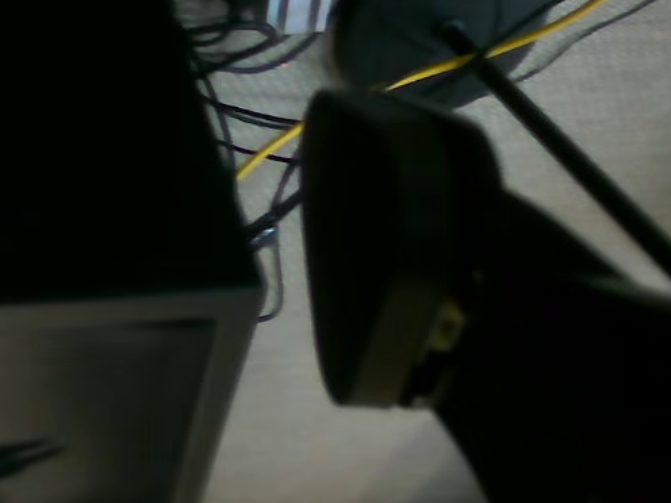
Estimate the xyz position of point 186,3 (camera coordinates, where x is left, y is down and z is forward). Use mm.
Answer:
(138, -233, 664)

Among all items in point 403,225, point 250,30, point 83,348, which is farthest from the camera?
point 250,30

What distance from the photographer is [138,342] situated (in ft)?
0.785

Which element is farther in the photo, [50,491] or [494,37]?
[494,37]

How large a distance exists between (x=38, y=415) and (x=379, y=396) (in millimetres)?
200

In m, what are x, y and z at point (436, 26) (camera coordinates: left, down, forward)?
(-0.097, -0.228, 0.774)

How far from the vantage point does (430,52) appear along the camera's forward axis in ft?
2.598

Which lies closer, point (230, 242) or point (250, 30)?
point (230, 242)

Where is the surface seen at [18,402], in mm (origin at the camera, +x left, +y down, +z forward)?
(110, 54, 244)

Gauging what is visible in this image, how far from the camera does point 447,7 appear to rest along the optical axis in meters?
0.764

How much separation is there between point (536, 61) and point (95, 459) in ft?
2.581

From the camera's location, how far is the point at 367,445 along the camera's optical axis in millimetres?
1368

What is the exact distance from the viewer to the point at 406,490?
151.3cm

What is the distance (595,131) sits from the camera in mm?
1038

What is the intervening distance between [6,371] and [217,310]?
74mm

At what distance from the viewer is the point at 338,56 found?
2.520ft

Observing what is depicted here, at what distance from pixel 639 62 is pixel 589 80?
5.9cm

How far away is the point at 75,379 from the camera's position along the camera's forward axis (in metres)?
0.244

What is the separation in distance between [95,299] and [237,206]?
0.211 ft

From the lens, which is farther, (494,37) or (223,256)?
(494,37)

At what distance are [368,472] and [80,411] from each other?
1235 mm

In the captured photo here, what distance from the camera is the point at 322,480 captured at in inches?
55.58

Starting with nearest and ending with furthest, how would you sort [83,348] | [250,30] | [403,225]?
[403,225] < [83,348] < [250,30]
